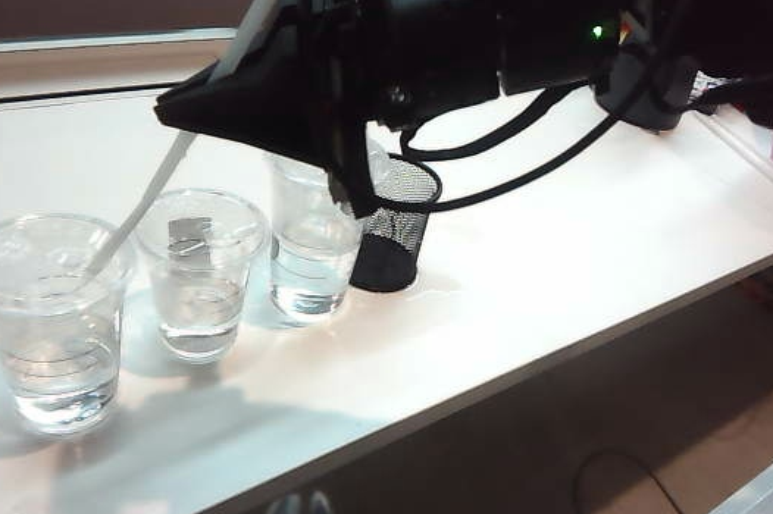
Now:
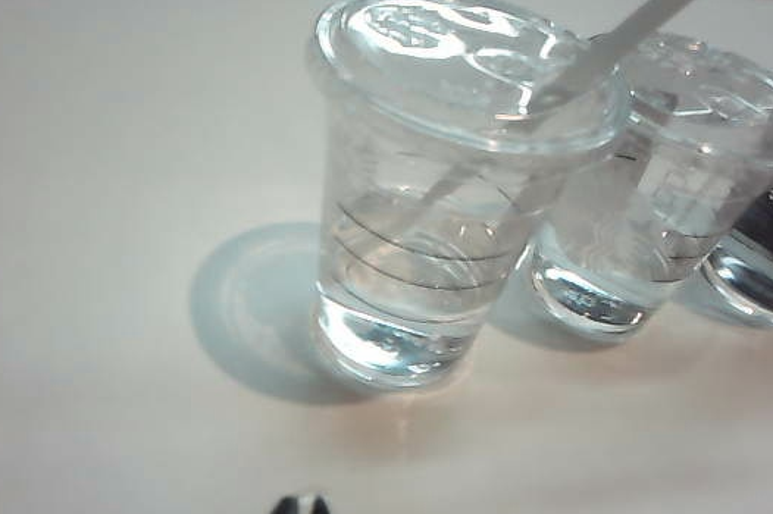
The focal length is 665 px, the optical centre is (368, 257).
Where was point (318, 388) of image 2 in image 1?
[25, 445]
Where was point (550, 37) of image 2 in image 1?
[95, 232]
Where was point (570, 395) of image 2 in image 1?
[184, 400]
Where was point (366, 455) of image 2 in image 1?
[60, 472]
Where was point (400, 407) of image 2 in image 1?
[78, 440]
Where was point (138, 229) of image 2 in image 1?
out of view
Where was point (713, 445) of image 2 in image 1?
[265, 402]
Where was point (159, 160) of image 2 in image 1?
out of view
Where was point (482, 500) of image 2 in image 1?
[130, 472]
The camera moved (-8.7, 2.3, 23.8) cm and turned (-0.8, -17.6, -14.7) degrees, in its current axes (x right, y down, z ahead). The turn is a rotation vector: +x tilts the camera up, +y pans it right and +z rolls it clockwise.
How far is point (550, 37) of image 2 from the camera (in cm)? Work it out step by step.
Same point in image 1: (95, 232)
Lens distortion: small
With the camera's turn undone = (95, 232) rotated by (0.8, 17.6, 14.7) degrees = (326, 186)
Disparity in x = 326 − 550 = -224 px
Pixels from centre = 326 − 368 = -42 px
Depth = (focal length × move right − pixels from centre × move ahead) / disparity = (665 × (-8.7) − (-42) × 23.8) / (-224) = (-5785.5 − (-999.6)) / (-224) = -4785.9 / (-224) = 21.4 cm
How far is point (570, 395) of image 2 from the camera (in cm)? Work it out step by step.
Same point in image 1: (184, 400)
Lens distortion: small
With the camera's turn undone = (184, 400) rotated by (0.8, 17.6, 14.7) degrees = (363, 361)
Disparity in x = 363 − 570 = -207 px
Pixels from centre = 363 − 368 = -5 px
Depth = (focal length × move right − pixels from centre × move ahead) / disparity = (665 × (-8.7) − (-5) × 23.8) / (-207) = (-5785.5 − (-119)) / (-207) = -5666.5 / (-207) = 27.4 cm
